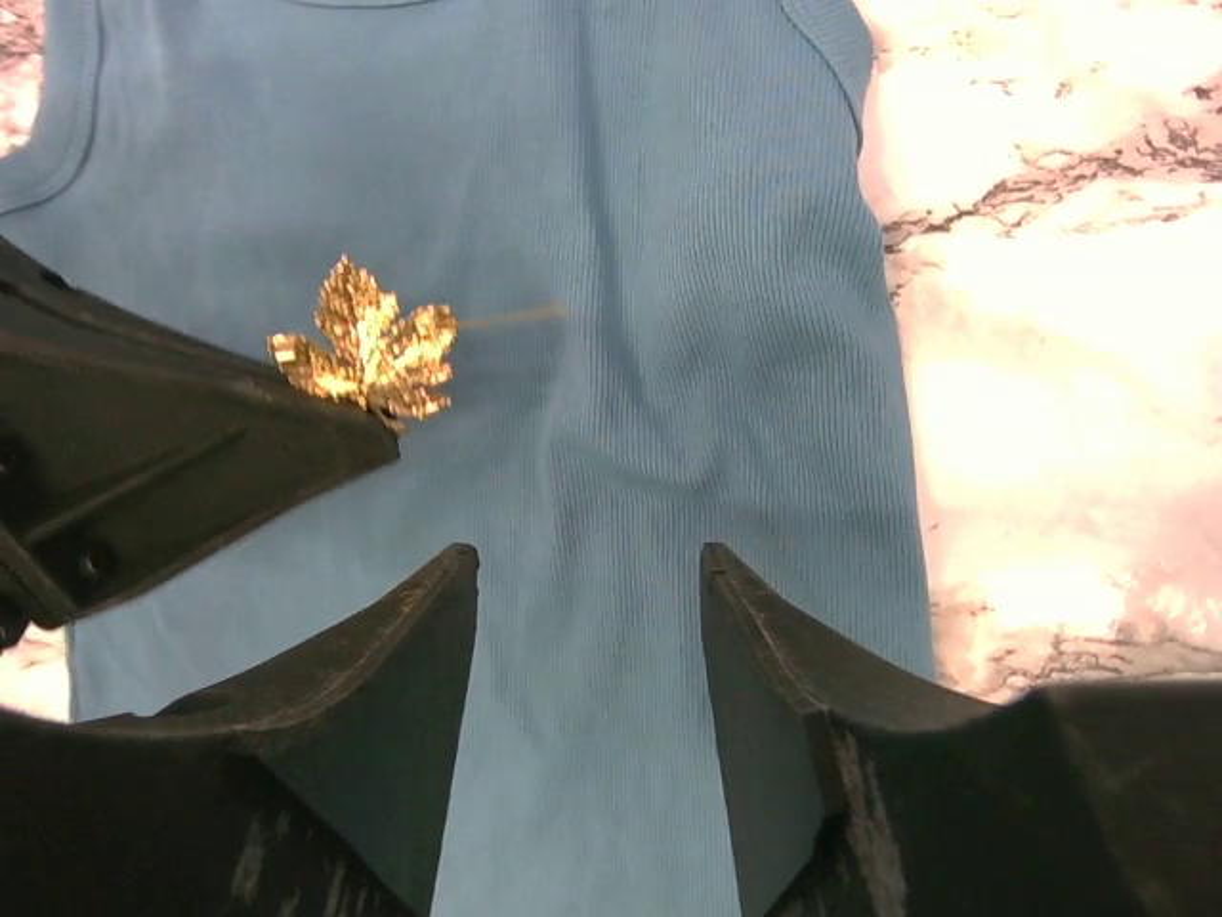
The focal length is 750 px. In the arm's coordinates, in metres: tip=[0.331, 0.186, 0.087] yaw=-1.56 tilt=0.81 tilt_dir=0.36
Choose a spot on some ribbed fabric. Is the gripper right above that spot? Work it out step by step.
Ribbed fabric: pixel (638, 163)
Where the gripper would land: (680, 502)
Gap right in the image ≈ -0.010 m
Gap up in the image ≈ 0.092 m
Image right, in the arm's axes = (cos(yaw), sin(yaw)) = (cos(-1.56), sin(-1.56)) = (0.011, -1.000)
Image up, in the arm's axes = (-sin(yaw), cos(yaw)) = (1.000, 0.011)
Move = gap right × image right + gap up × image up = -0.010 × (0.011, -1.000) + 0.092 × (1.000, 0.011) = (0.092, 0.011) m
Goal = tip + move = (0.331, 0.186) + (0.092, 0.011) = (0.423, 0.197) m
Length of the move = √(0.092² + 0.011²) = 0.093 m
Lined up (within 0.02 m)? 0.093 ≥ 0.02, so no
